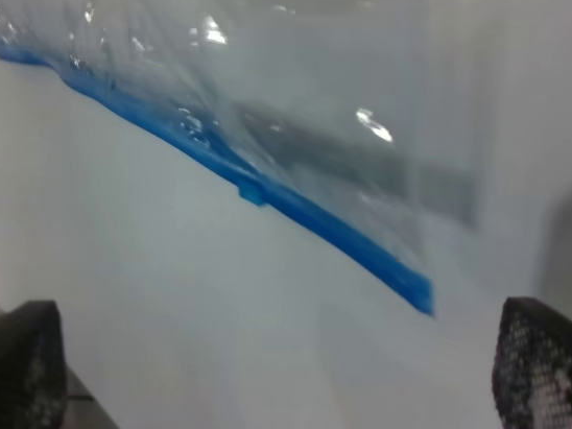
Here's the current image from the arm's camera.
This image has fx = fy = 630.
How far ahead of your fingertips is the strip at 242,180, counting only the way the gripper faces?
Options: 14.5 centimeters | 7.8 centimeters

7.8 centimeters

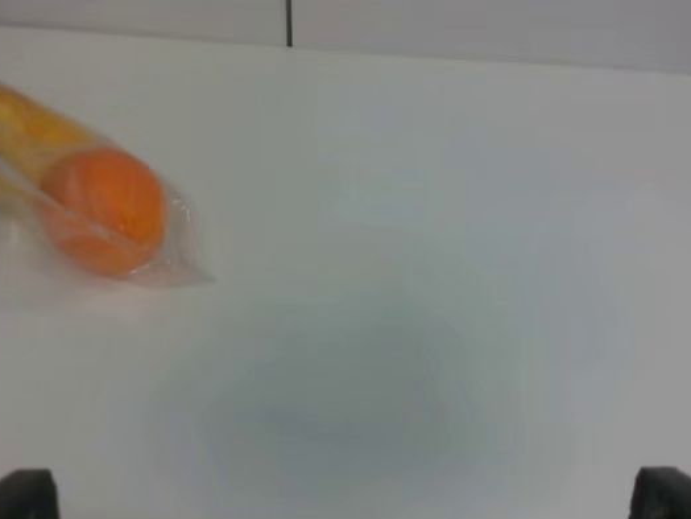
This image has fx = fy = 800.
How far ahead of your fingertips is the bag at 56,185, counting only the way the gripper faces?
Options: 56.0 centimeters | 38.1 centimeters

38.1 centimeters

